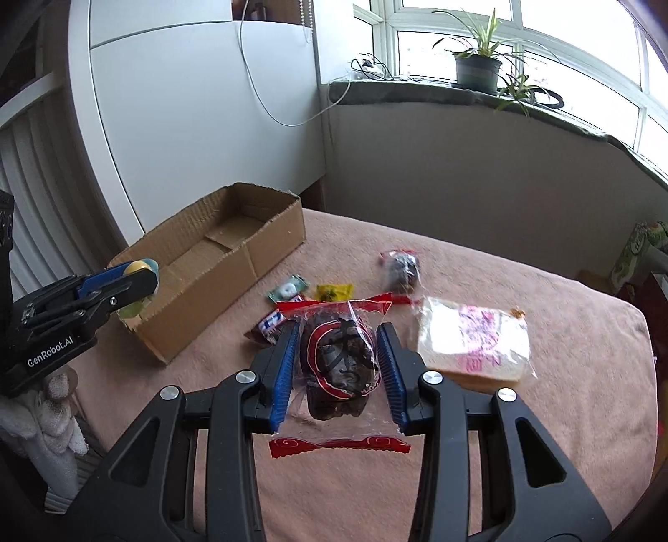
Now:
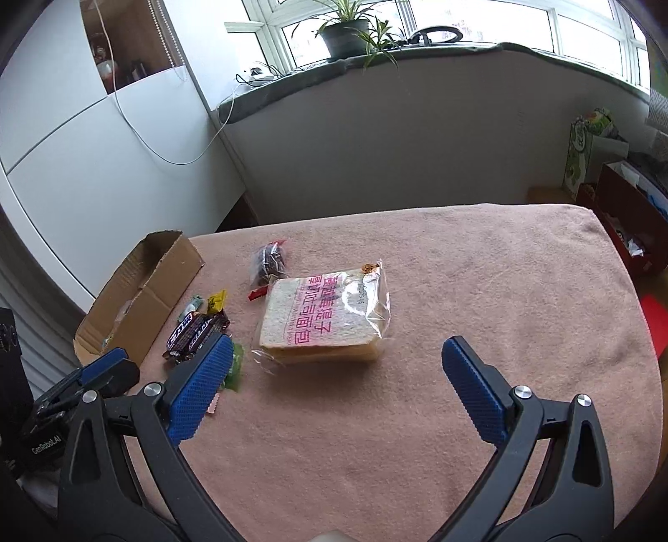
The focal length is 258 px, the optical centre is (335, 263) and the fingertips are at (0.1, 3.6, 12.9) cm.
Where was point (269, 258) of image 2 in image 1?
[412, 268]
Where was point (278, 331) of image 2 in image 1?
[445, 354]
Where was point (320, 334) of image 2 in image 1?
[491, 366]
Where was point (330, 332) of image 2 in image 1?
[500, 366]
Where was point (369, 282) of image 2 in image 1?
[521, 328]
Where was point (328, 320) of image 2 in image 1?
[497, 354]
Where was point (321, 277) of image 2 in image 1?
[476, 308]
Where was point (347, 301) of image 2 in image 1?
[508, 340]
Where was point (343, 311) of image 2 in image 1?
[508, 350]
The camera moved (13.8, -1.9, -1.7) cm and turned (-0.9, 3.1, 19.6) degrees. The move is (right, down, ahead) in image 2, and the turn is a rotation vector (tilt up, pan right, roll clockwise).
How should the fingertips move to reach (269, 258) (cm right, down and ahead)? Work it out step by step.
Same point in image 1: (412, 268)
Lens distortion: small
With the camera's turn undone = (412, 268) rotated by (0.9, -3.1, -19.6) degrees = (394, 241)
Disparity in x = 394 - 269 = 125 px
Pixels from centre = 394 - 335 = 59 px
Depth = (focal length * move right - pixels from centre * move ahead) / disparity = (258 * 13.8 - 59 * (-1.7)) / 125 = (3560.4 - (-100.3)) / 125 = 3660.7 / 125 = 29.3 cm
Right of the camera = (x - centre x) * depth / focal length = (269 - 335) * 29.3 / 258 = -7.5 cm
Down from the camera = (y - centre y) * depth / focal length = (258 - 263) * 29.3 / 258 = -0.6 cm
Offset = (right, down, depth) - fingertips = (-7.5, -0.6, 29.3) - (0.1, 3.6, 12.9) = (-7.6, -4.2, 16.4) cm
Would closing now pinch that exact spot? no
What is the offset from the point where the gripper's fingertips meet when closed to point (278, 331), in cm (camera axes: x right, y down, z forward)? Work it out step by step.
Same point in image 1: (445, 354)
Lens distortion: too large to triangulate
Estimated depth ~ 20.3 cm
Right of the camera ~ -4.7 cm
Down from the camera ~ 5.6 cm
Offset = (right, down, depth) - fingertips = (-4.7, 5.6, 20.3) - (0.1, 3.6, 12.9) = (-4.8, 2.0, 7.4) cm
Would closing now pinch that exact spot? no
